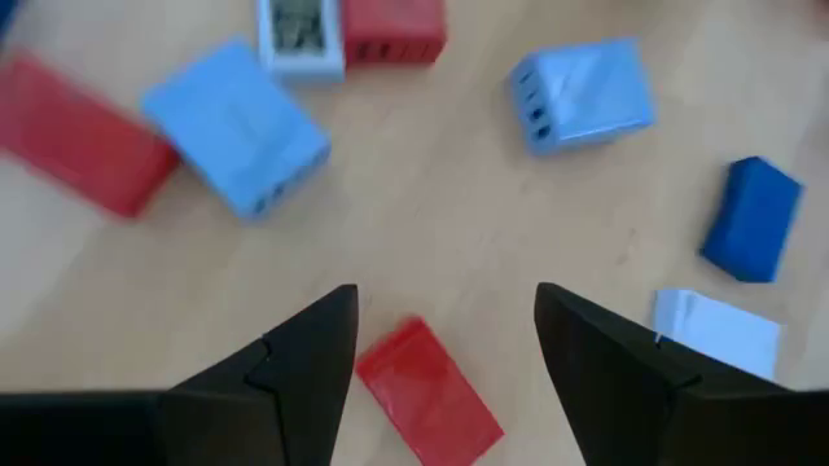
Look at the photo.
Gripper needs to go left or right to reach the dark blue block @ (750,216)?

From what I can see, right.

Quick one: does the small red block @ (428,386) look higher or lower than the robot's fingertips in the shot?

The small red block @ (428,386) is lower in the shot.

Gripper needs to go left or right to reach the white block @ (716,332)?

From what I can see, right.

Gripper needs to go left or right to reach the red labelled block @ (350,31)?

From what I can see, left.

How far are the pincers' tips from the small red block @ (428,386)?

Around 3 inches, I'd say.

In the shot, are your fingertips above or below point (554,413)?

The fingertips appear above point (554,413) in the shot.

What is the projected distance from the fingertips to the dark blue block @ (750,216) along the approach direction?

4 inches.

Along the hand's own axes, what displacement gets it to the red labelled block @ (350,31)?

You'd move 1 inch to the left, 3 inches up and 4 inches forward.

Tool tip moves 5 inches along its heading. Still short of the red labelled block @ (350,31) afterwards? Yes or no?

no

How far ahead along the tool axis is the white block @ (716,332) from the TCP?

3 inches.

